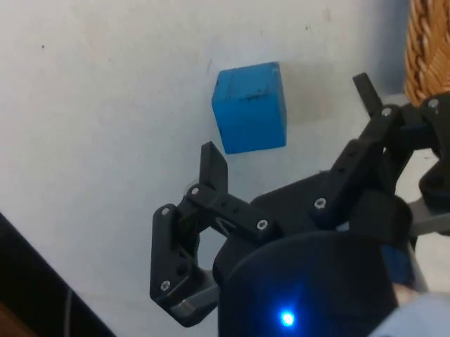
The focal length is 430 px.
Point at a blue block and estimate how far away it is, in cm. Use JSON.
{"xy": [250, 105], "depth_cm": 31.0}
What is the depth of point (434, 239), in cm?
44.3
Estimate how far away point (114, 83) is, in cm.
36.9
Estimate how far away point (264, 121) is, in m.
0.316
